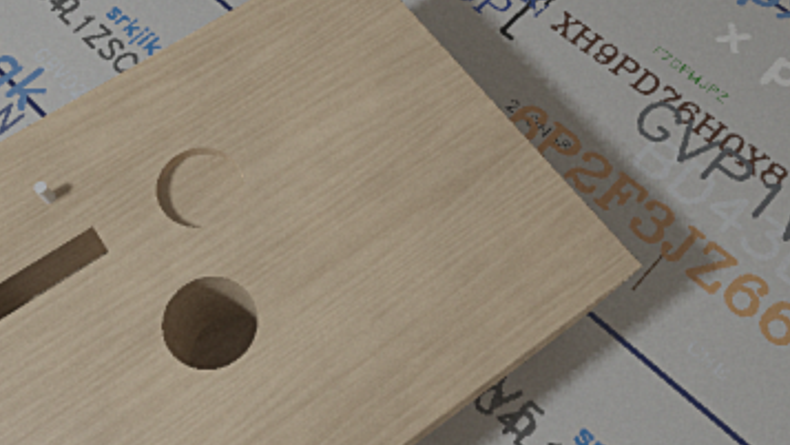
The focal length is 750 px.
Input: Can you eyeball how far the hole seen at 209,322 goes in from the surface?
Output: Approx. 4.9 cm.
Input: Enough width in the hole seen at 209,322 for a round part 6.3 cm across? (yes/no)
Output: No.
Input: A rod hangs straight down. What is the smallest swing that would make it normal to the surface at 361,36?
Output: Approx. 0°.
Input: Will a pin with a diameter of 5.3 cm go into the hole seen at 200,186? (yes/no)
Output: No.
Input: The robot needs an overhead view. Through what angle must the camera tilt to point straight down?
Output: Approx. 22°.
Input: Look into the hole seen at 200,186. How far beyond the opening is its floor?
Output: Approx. 0.5 cm.
